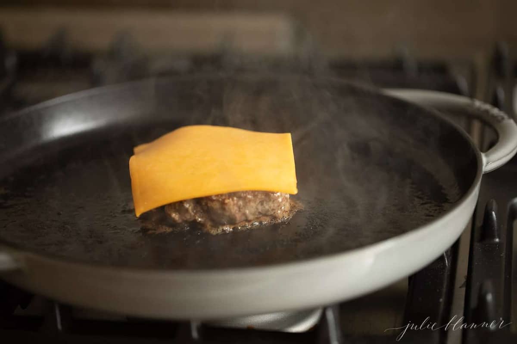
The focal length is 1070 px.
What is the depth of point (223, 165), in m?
0.606
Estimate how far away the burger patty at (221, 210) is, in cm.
61.3
